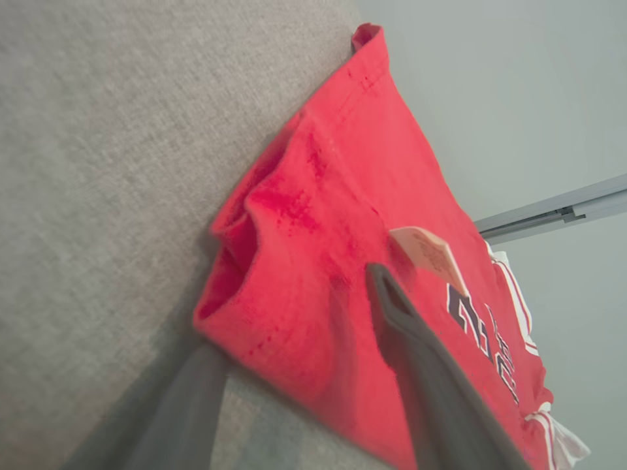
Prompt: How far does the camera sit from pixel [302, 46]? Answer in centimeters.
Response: 15.6 centimeters or so.

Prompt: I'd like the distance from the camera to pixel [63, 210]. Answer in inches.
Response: I'd estimate 2.6 inches.

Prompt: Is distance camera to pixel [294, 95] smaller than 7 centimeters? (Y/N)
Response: N

